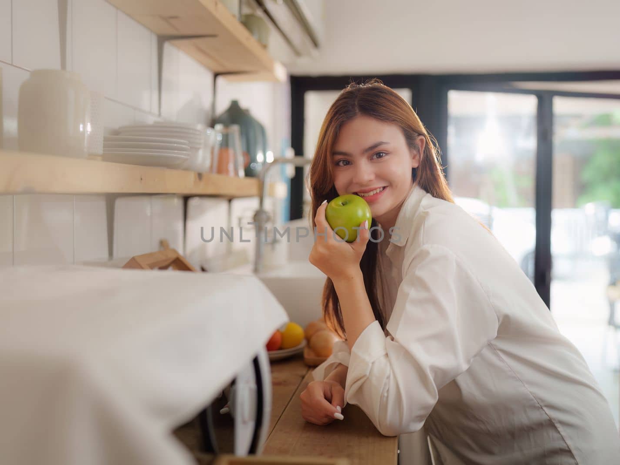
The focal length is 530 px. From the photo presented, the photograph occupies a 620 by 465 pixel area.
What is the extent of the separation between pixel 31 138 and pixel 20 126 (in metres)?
0.03

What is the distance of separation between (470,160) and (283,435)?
2571mm

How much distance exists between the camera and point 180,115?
1679 millimetres

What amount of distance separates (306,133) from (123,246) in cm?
212

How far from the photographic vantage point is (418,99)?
307cm

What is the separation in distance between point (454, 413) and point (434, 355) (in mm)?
318

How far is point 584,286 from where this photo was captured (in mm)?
3471

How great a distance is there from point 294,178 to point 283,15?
4.52 feet

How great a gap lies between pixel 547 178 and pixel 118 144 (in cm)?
272

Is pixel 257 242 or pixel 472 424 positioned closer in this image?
pixel 472 424

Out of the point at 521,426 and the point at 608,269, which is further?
the point at 608,269

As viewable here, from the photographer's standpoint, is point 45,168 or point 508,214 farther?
point 508,214

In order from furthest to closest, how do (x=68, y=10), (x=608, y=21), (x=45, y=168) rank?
(x=608, y=21)
(x=68, y=10)
(x=45, y=168)

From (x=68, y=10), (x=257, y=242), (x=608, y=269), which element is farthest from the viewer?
(x=608, y=269)

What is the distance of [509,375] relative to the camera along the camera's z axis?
1.07m

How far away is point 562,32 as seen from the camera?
290 centimetres

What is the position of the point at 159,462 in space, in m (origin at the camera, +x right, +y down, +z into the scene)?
(-0.10, 0.16, 0.35)

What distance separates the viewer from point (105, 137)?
99 centimetres

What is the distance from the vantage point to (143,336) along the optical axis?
422 mm

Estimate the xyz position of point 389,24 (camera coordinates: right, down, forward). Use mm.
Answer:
(447, -1175, 2979)

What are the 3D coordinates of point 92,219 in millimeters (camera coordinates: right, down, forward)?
(-486, -28, 1162)

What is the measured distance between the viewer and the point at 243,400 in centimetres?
61

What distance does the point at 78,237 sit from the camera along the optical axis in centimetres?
110
